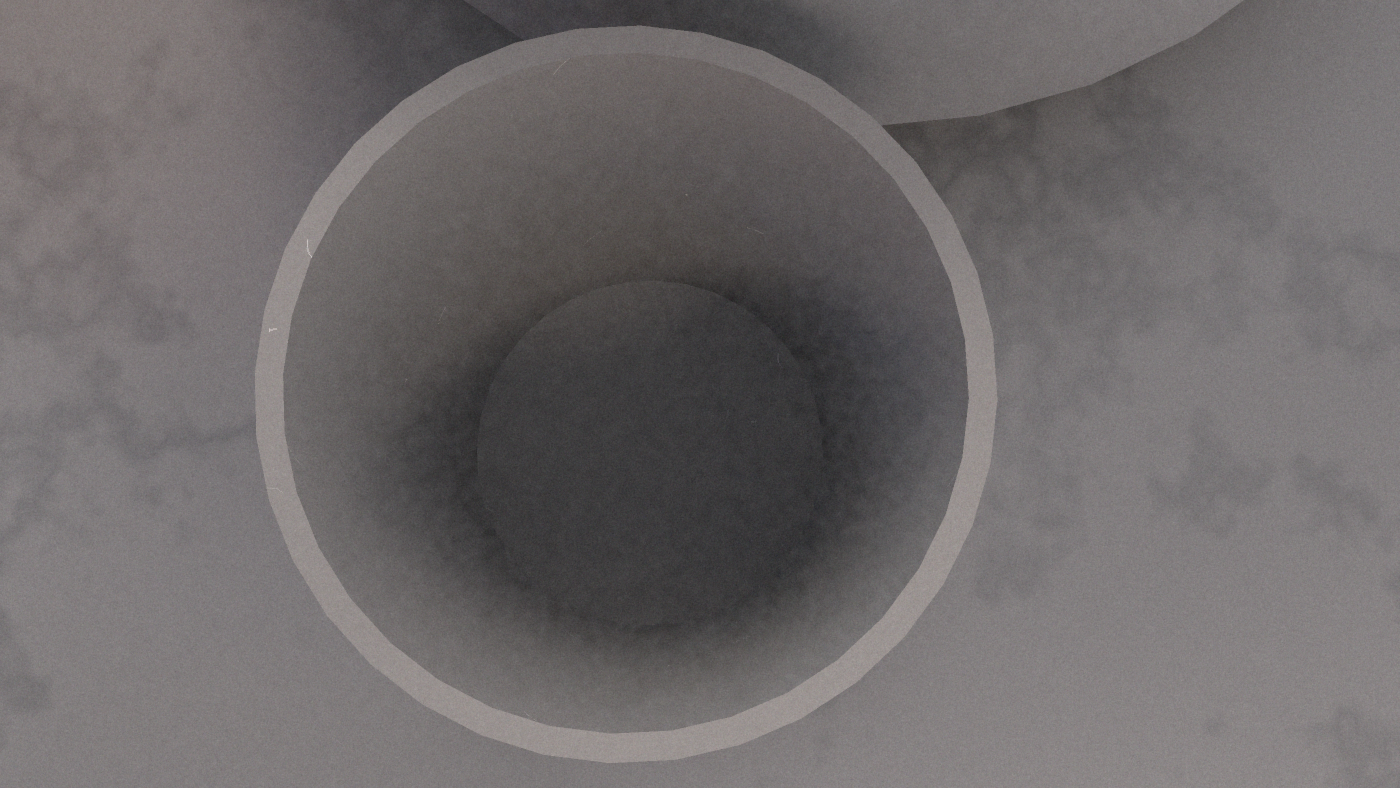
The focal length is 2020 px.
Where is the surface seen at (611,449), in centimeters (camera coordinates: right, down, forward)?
(-1.2, 0.8, 28.5)

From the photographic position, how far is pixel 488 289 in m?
0.266

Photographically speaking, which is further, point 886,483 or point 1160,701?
point 1160,701

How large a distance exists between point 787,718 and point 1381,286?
131mm

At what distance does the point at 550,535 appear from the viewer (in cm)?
28.4

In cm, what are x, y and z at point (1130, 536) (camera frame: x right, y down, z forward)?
(6.1, 2.0, 28.7)

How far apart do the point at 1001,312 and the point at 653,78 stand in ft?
0.284

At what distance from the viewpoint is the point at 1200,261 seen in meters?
0.292

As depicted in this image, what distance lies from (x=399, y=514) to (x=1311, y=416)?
0.132 meters

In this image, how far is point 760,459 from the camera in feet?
0.935

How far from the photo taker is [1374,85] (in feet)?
0.967

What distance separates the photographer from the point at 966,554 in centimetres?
28.7

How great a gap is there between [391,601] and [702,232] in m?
0.072

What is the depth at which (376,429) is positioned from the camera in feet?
0.797

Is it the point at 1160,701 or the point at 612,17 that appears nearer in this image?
the point at 612,17

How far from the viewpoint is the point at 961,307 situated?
8.42 inches

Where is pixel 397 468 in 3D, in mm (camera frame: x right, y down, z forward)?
(-37, 9, 249)

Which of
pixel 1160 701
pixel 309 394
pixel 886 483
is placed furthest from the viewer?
pixel 1160 701

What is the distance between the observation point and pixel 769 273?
0.269 meters

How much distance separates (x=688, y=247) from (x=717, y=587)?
0.157 ft

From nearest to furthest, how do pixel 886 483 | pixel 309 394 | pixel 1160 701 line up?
pixel 309 394, pixel 886 483, pixel 1160 701

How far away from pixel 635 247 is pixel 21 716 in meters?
0.109
